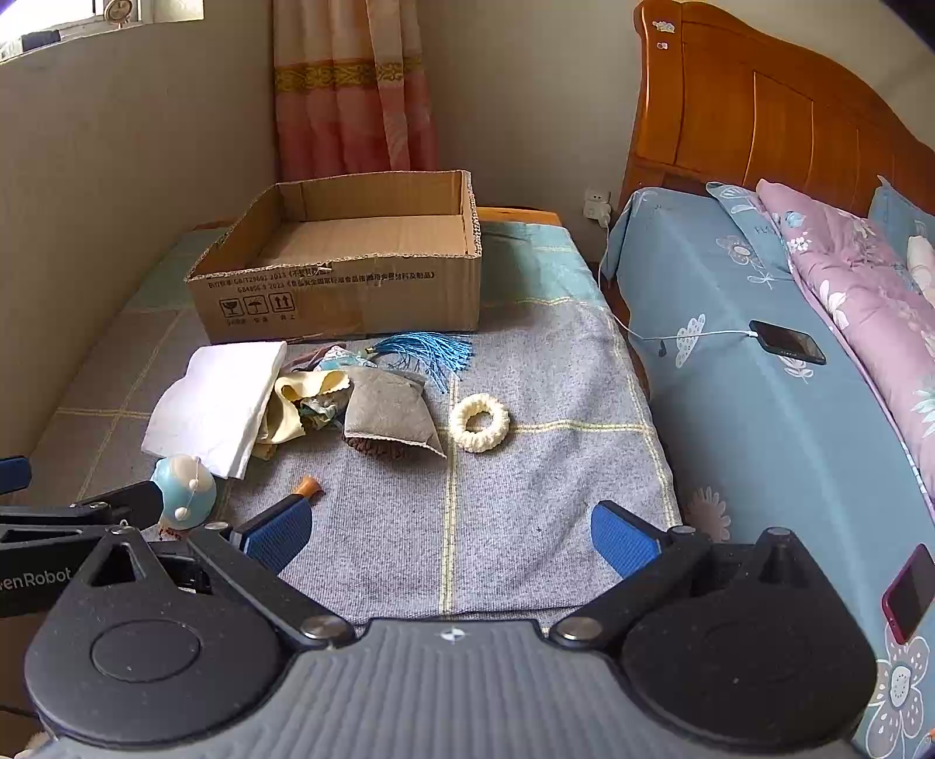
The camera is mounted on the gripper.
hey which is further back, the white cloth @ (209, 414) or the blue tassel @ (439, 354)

blue tassel

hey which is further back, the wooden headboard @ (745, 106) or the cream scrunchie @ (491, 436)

wooden headboard

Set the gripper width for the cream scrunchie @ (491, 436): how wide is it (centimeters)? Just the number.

4.3

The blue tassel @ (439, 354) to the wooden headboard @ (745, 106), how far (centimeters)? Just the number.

128.4

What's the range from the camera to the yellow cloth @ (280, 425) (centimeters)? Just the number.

29.1

